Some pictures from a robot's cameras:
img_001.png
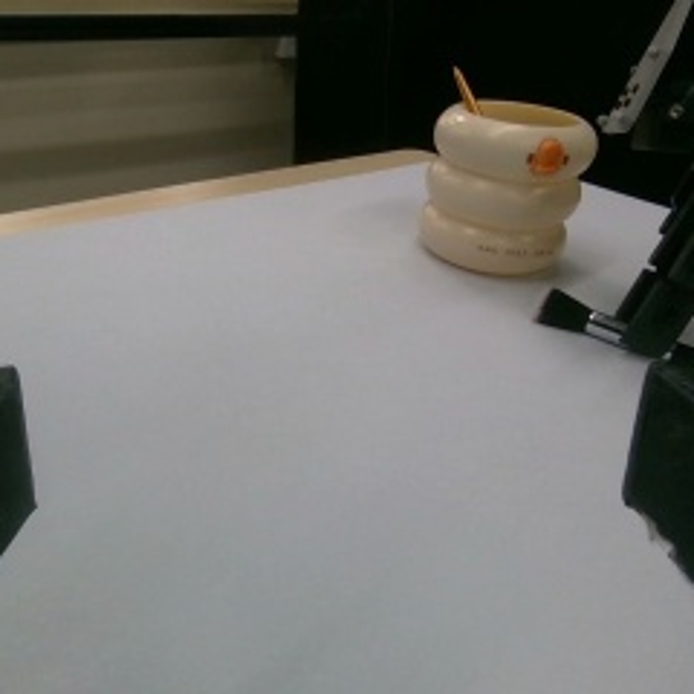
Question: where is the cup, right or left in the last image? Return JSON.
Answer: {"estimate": "right"}

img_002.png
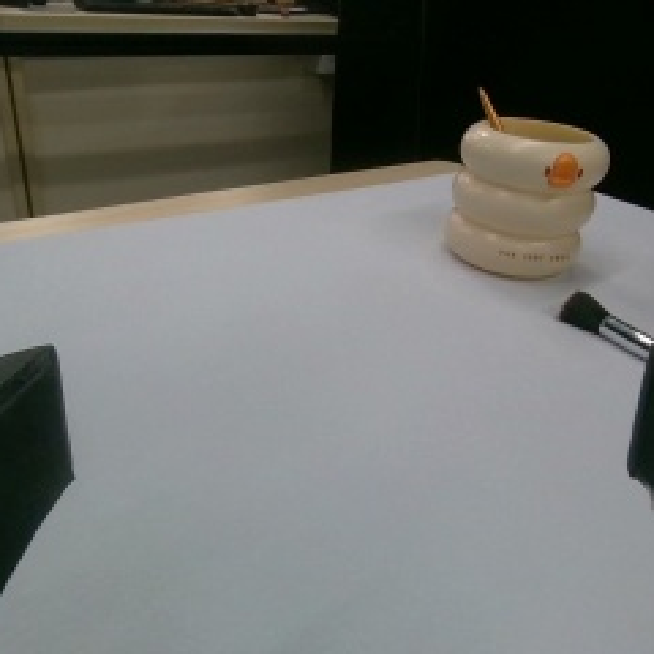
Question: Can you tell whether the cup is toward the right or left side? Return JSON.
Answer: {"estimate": "right"}

